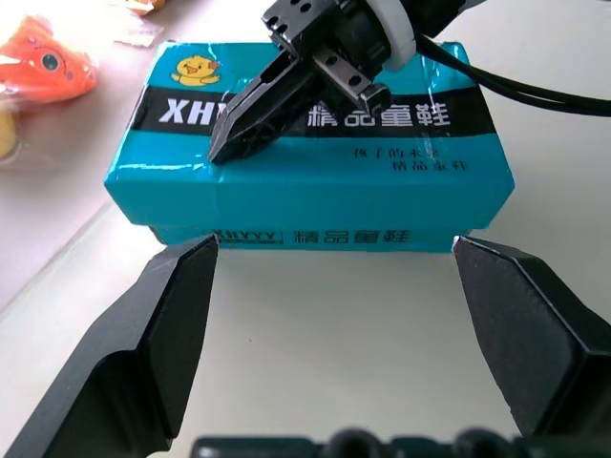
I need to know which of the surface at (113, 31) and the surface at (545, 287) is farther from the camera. The surface at (113, 31)
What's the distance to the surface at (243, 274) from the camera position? 25.4 centimeters
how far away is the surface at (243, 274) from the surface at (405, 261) 10.9 centimeters
